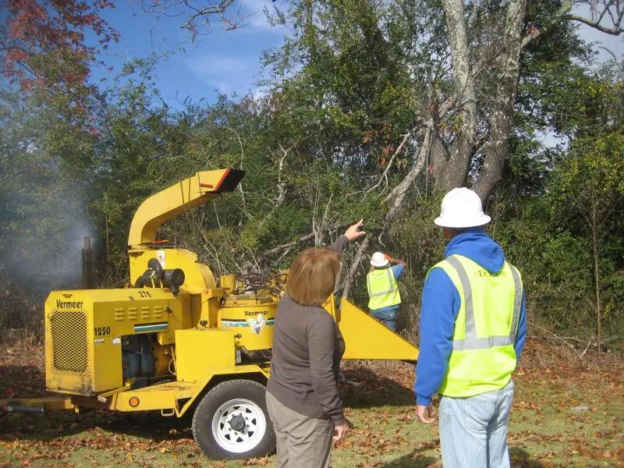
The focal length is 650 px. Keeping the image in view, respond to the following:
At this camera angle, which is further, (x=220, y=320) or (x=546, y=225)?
(x=546, y=225)

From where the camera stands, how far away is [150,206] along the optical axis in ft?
23.1

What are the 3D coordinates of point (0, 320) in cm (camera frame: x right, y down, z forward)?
(-556, 155, 1151)

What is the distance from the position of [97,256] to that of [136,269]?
5862 mm

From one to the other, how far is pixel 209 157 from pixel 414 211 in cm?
428

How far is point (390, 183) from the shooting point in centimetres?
1334

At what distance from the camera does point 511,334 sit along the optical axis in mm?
3334

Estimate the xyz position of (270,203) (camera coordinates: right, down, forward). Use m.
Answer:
(-0.83, -0.60, 12.86)

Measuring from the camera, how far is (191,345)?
6.32 meters

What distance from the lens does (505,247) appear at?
13250 millimetres

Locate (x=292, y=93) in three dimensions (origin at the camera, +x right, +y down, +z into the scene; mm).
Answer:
(-396, -2905, 13391)

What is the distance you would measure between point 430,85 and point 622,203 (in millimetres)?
4489

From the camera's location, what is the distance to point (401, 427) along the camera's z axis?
7.16 meters

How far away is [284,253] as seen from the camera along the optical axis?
477 inches

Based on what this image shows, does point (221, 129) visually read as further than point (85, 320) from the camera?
Yes

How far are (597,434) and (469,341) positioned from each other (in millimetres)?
4743

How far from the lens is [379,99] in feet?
43.3

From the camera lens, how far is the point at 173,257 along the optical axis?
6.87 metres

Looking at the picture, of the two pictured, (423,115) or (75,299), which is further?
(423,115)

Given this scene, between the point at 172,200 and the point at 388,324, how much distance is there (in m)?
4.57

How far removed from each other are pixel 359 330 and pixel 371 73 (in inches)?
285
